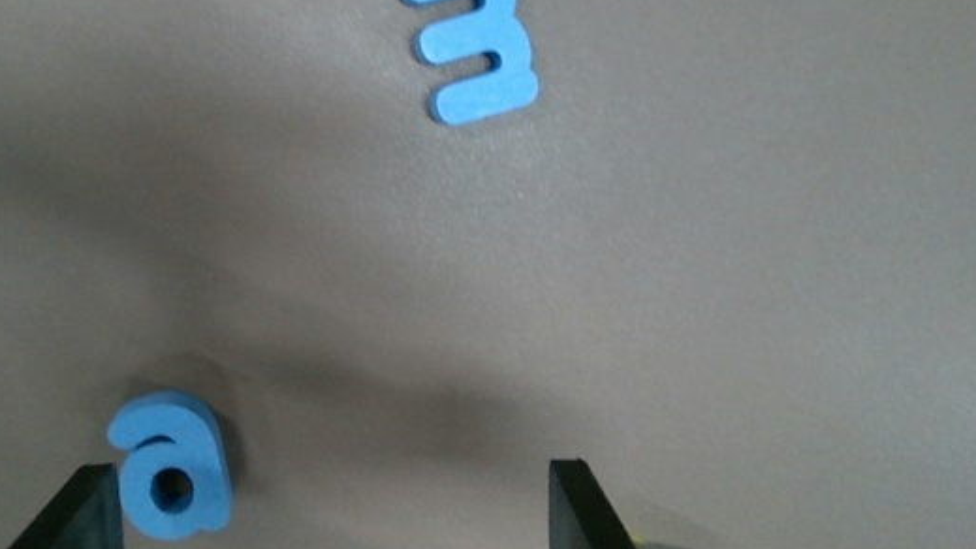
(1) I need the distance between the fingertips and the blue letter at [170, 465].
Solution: approx. 3.7 cm
